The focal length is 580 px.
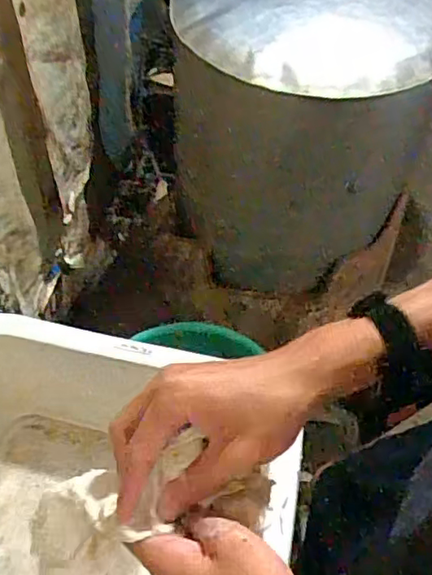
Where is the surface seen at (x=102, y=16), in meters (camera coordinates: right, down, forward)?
(-0.243, -0.579, 1.242)

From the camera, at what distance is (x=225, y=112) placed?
2.843 feet

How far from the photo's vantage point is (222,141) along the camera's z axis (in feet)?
3.003

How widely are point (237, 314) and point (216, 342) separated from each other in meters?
0.134

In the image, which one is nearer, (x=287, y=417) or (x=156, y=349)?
(x=287, y=417)

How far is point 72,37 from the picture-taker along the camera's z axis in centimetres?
98.9

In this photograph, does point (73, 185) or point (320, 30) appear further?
point (73, 185)

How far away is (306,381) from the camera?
13.80 inches

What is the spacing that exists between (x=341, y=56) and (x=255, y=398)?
2.013 ft

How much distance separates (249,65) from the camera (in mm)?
796

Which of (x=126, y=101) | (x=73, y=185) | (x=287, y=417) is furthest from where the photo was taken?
(x=126, y=101)

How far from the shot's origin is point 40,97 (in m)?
0.939

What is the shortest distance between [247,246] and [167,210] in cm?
22.5

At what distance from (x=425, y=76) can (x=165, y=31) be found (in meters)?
0.797

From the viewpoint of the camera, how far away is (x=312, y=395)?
1.148ft

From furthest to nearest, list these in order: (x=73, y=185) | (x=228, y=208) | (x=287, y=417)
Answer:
(x=73, y=185)
(x=228, y=208)
(x=287, y=417)

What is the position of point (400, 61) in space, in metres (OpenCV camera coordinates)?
(0.247, -0.303, 0.802)

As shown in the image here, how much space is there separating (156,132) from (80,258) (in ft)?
1.584

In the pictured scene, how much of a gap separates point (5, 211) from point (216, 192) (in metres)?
0.351

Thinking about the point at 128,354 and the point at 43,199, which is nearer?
the point at 128,354

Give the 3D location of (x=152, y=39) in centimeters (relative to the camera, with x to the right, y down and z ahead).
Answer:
(-15.3, -59.2, 139.3)

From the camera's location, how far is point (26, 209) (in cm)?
101.0

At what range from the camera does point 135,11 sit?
129.2 cm
